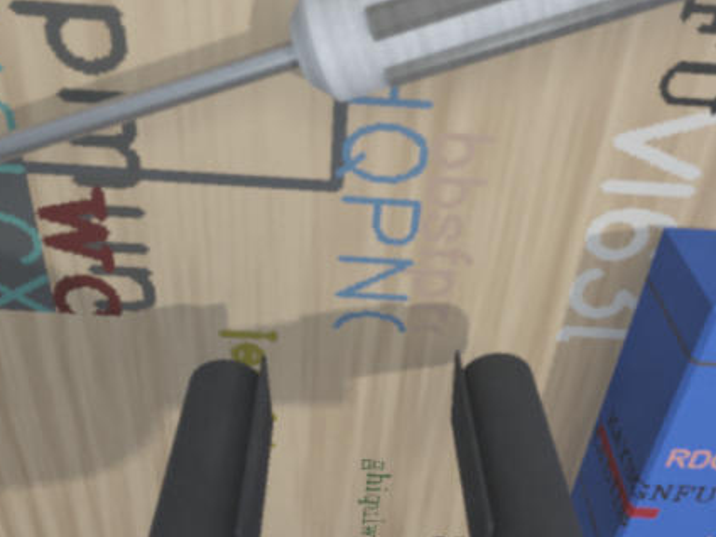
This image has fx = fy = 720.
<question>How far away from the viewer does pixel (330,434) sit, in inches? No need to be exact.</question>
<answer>About 6 in</answer>
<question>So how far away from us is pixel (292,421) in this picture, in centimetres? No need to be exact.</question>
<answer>About 15 cm</answer>
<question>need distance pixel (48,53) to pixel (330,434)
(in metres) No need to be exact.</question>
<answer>About 0.09 m</answer>
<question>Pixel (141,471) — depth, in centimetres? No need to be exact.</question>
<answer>About 16 cm</answer>
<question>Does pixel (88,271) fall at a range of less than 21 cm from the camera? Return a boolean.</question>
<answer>True</answer>
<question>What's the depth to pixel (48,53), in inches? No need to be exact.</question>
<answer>About 4 in</answer>
